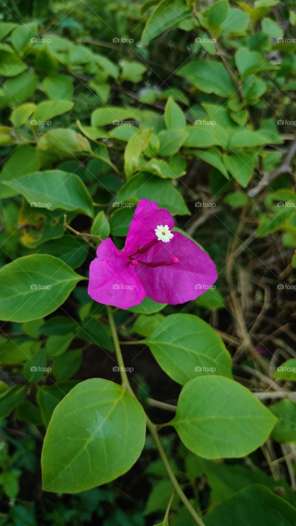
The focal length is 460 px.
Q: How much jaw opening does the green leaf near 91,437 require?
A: about 3.8 centimetres
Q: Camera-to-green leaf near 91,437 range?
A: about 18.6 centimetres
